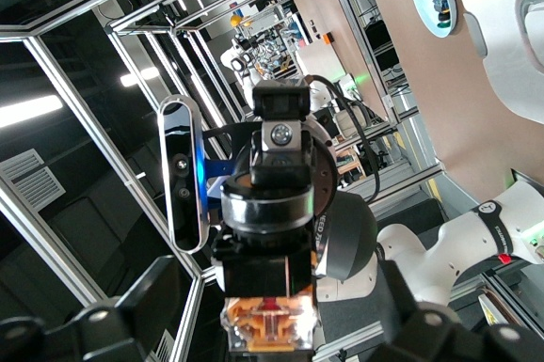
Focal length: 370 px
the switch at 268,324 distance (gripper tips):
2.3 cm.
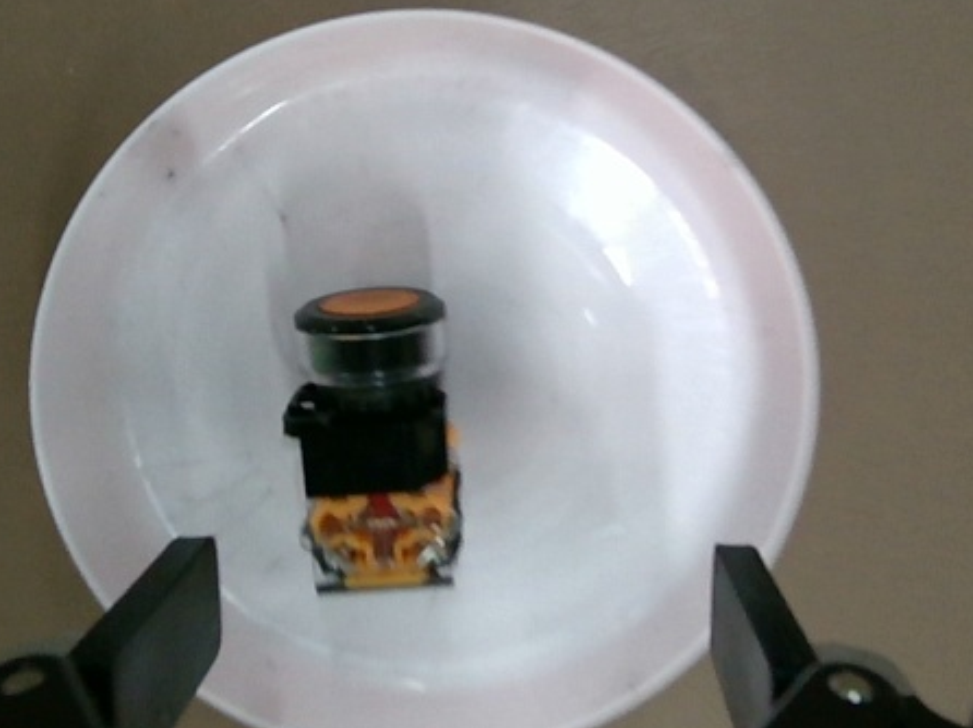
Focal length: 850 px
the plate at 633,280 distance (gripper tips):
7.7 cm.
